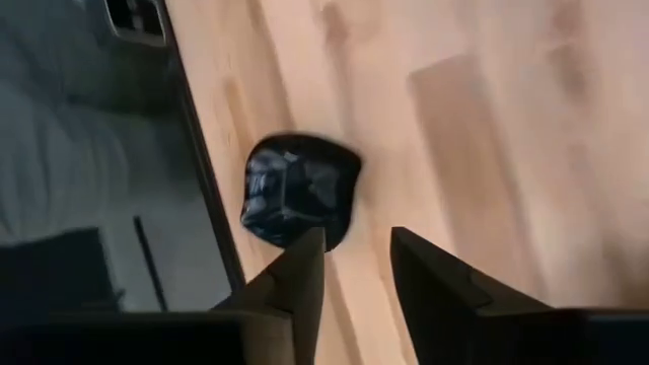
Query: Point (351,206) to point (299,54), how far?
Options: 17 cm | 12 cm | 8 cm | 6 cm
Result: 12 cm
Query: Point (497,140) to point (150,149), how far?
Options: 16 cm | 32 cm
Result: 32 cm
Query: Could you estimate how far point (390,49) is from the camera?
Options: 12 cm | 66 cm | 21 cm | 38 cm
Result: 21 cm
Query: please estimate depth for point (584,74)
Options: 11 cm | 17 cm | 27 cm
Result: 17 cm
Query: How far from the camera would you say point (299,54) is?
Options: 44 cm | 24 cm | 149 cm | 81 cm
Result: 24 cm
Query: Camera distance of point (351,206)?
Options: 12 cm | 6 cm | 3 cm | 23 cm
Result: 23 cm
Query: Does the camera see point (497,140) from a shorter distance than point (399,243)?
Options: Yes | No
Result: No
